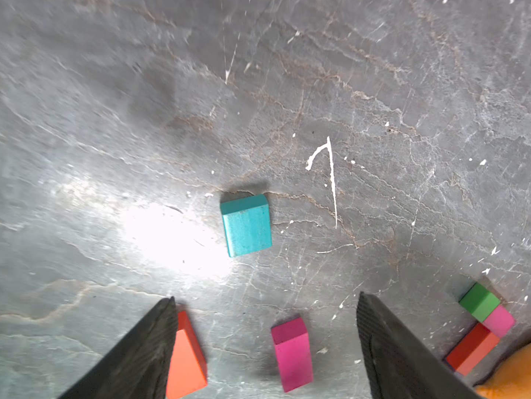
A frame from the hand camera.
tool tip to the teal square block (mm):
63
